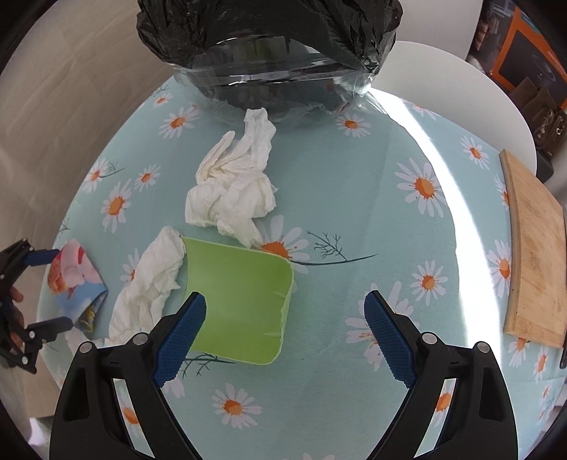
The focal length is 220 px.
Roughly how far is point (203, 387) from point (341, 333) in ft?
0.384

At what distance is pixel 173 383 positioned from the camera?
0.443 ft

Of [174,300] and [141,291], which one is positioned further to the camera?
[174,300]

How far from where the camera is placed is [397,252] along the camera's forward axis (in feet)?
0.518

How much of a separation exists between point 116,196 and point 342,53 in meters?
0.276

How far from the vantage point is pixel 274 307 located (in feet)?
0.463

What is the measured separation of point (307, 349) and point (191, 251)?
11.1 cm

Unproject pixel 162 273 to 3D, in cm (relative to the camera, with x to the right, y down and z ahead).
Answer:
(-9.3, 3.0, 14.9)

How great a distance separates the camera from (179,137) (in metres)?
0.226

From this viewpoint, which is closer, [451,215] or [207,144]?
[451,215]

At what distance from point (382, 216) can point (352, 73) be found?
0.125 m

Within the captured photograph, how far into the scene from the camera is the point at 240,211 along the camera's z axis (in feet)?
0.481

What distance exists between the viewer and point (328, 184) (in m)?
0.184

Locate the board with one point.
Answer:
(535, 254)

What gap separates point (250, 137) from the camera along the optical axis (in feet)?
0.526

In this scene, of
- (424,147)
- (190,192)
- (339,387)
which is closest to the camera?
(339,387)

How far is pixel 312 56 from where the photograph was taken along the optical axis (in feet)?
0.371

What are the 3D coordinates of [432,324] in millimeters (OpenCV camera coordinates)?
(121, 72, 134)
